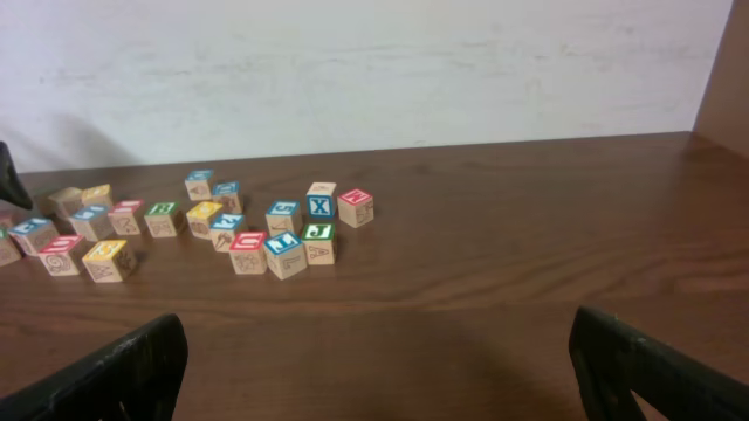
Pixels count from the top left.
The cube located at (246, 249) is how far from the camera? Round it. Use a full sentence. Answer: From where the picture was taken, the cube located at (246, 249) is about 36 cm away.
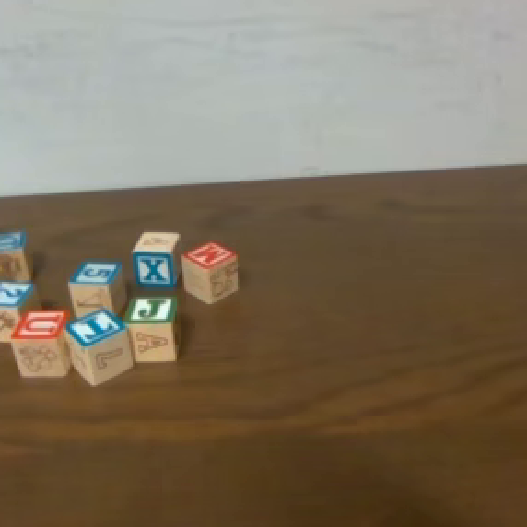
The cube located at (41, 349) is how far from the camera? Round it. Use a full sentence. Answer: From where the picture was taken, the cube located at (41, 349) is about 36 cm away.
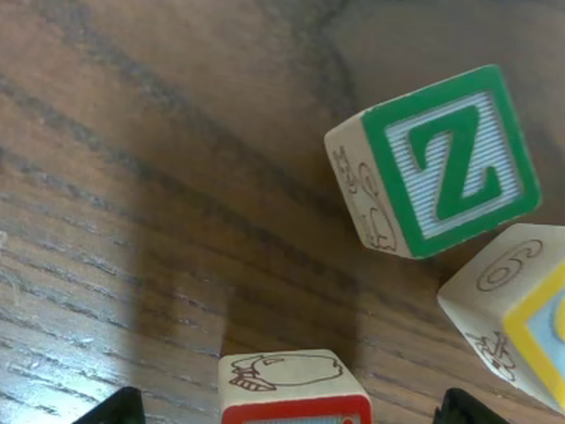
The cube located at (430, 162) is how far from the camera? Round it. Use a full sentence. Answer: From where the picture was taken, the cube located at (430, 162) is about 9 cm away.
